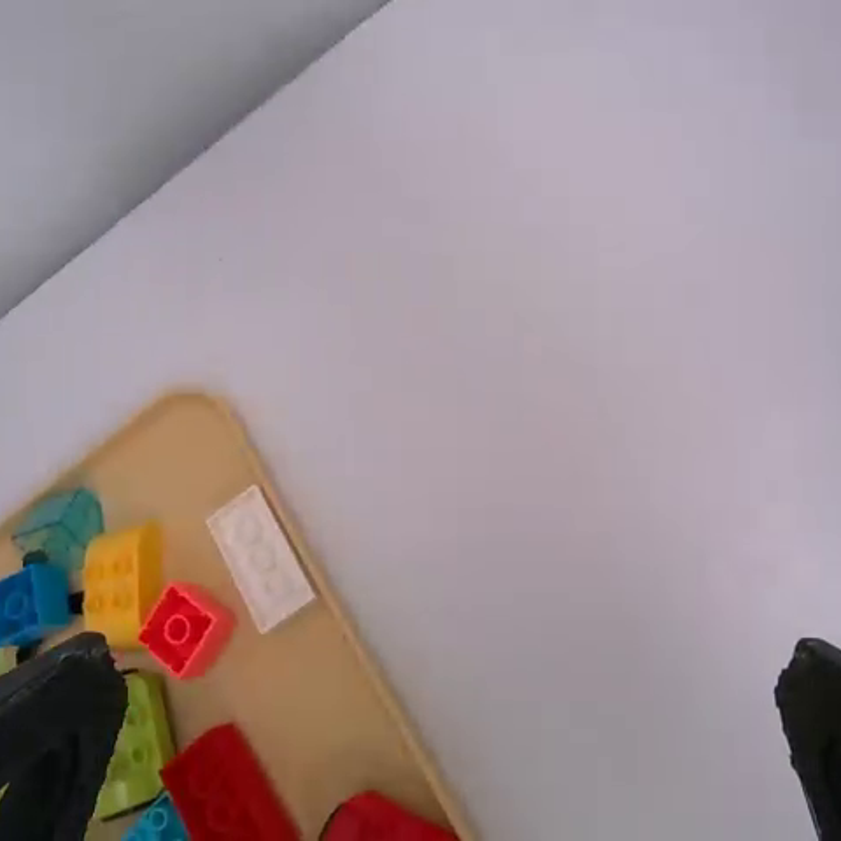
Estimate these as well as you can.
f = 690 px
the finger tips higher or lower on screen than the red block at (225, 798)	higher
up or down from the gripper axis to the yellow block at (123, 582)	down
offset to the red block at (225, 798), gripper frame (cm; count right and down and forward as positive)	(-9.5, +20.1, +12.3)
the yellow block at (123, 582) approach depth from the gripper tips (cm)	19.6
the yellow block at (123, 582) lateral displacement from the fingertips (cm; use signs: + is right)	-15.8
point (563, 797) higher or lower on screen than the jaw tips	lower
